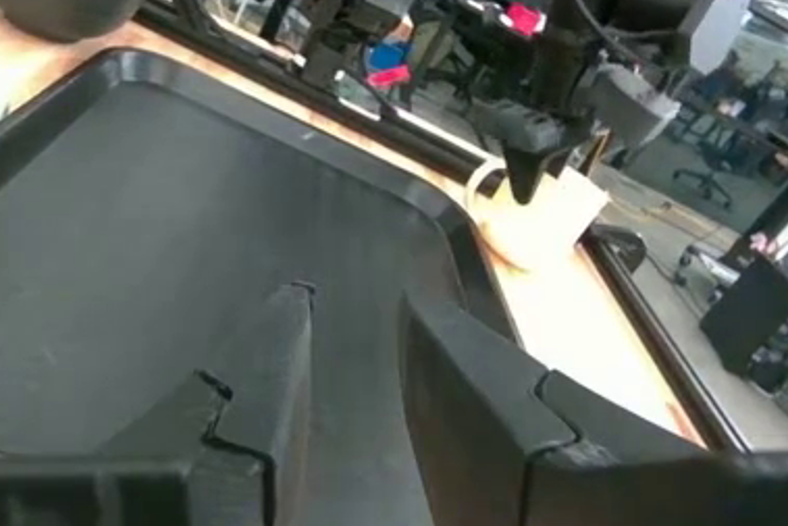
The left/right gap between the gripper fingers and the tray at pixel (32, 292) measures 13.5 centimeters to the left.
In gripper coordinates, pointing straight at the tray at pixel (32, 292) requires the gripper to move down.
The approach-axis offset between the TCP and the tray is 18.2 centimeters.
